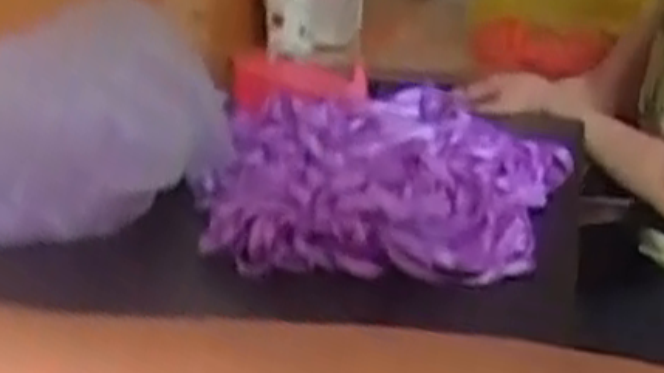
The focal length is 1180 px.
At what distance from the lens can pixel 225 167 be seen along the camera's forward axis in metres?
0.949

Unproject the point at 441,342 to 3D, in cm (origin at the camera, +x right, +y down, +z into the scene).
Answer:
(3.1, 4.5, 33.8)

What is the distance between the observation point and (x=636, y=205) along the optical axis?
1.350 metres

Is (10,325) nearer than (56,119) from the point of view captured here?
Yes

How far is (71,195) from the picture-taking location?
2.831 feet

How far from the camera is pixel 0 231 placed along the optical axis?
0.867 m

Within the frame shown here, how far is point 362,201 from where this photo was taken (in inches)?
32.64

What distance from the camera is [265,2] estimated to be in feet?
5.538

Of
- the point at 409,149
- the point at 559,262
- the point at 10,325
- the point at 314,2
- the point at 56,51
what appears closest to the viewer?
the point at 10,325

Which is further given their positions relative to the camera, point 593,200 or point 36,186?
point 593,200

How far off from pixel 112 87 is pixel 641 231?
0.736 meters

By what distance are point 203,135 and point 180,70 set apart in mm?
55

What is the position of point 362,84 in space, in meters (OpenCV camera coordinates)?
(0.033, -0.110, 1.275)

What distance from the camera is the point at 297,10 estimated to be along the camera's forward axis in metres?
1.629

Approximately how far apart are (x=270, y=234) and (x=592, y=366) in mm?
485

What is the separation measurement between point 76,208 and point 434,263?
266mm

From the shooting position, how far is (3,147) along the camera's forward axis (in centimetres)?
81.7

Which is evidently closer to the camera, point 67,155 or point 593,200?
point 67,155

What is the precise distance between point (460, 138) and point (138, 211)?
0.888 feet

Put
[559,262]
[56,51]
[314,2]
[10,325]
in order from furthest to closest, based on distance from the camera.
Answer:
[314,2], [559,262], [56,51], [10,325]

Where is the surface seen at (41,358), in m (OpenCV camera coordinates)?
(-0.072, 0.043, 0.293)

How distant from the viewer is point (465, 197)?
0.898 m

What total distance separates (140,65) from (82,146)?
3.36 inches
